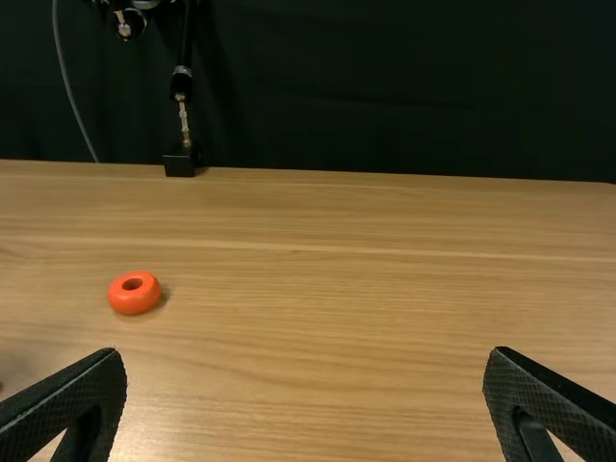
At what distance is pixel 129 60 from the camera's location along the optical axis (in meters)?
0.643

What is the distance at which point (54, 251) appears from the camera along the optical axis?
407 mm

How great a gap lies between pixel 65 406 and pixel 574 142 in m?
0.796

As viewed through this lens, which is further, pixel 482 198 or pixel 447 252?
pixel 482 198

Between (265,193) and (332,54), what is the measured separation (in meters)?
0.276

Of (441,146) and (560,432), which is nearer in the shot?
(560,432)

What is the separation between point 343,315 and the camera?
1.078ft

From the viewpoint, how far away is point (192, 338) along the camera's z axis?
11.93 inches

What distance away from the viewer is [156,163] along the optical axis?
0.740 metres

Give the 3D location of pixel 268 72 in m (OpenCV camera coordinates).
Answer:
(-0.059, -0.278, 0.647)

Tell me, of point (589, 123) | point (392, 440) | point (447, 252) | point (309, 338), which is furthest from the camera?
point (589, 123)

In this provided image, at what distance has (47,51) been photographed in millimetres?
645

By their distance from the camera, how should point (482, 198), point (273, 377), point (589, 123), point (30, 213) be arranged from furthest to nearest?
point (589, 123)
point (482, 198)
point (30, 213)
point (273, 377)

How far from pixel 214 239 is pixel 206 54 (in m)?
0.385

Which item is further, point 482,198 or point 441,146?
point 441,146

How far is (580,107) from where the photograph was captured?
0.614 m

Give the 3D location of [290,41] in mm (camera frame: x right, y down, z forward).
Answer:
(-19, -318, 618)

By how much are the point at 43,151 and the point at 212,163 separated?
34.2cm

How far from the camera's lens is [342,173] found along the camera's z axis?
1.974 feet

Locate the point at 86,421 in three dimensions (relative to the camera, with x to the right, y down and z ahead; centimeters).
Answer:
(-4.8, 4.2, 8.3)

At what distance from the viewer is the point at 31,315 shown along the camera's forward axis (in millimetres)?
323

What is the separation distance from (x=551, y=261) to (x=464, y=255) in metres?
0.094

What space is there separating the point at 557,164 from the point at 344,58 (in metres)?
0.427
